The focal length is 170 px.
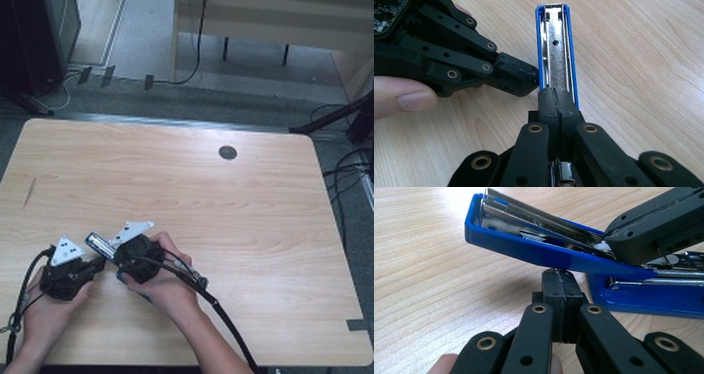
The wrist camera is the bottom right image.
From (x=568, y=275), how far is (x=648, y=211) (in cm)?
4.6

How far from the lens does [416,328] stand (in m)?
0.097

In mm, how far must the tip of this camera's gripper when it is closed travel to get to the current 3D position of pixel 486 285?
47

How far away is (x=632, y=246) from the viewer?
7.9 centimetres

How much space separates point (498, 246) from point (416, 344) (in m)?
0.074

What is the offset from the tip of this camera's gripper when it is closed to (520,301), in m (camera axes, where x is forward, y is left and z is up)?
(0.004, 0.022, -0.013)

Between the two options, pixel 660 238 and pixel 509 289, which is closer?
pixel 660 238

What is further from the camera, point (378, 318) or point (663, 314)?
point (663, 314)

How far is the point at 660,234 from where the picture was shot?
7.3 centimetres

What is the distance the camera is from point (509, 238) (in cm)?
7.0

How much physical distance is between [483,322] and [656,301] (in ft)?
0.396

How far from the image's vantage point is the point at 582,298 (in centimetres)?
6.2

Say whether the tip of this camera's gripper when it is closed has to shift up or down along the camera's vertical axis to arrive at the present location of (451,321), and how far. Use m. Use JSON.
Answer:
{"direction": "down", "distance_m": 0.023}

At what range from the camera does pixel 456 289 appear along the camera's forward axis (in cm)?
11.3

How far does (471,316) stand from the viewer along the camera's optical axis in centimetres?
10.6

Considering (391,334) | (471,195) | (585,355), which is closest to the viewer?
(585,355)

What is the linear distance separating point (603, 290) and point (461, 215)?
0.134 metres

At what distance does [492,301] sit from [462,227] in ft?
0.239

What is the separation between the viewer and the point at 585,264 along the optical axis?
9.1 cm

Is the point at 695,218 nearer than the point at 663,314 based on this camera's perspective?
Yes

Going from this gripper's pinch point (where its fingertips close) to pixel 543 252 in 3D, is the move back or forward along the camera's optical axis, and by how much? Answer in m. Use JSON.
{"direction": "back", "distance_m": 0.032}

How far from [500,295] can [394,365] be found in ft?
0.215

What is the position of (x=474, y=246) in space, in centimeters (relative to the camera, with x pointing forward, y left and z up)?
(13.3, 5.1, 2.7)

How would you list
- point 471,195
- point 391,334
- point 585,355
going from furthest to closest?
point 471,195, point 391,334, point 585,355

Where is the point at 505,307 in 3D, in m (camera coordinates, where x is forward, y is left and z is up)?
(0.112, 0.022, -0.018)

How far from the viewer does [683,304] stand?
12.3 cm

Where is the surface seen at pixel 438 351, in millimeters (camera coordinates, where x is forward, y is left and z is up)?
(93, 56, -39)
